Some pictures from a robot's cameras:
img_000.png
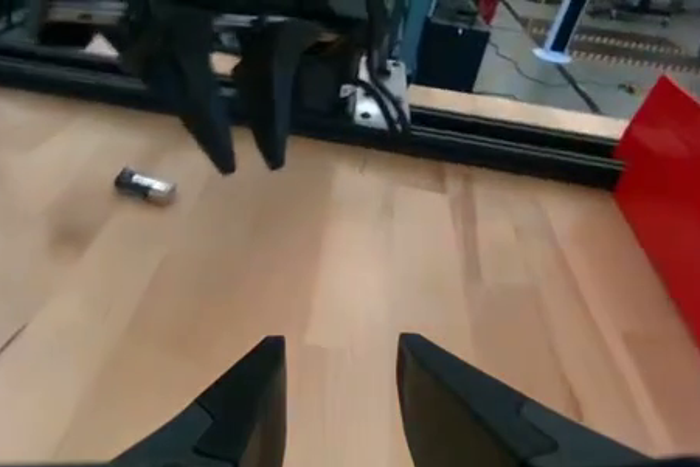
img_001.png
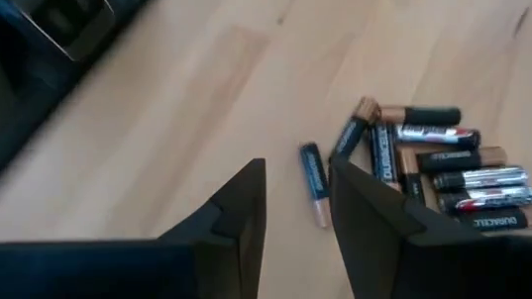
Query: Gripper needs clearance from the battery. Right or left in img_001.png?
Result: Left.
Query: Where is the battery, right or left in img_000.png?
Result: Left.
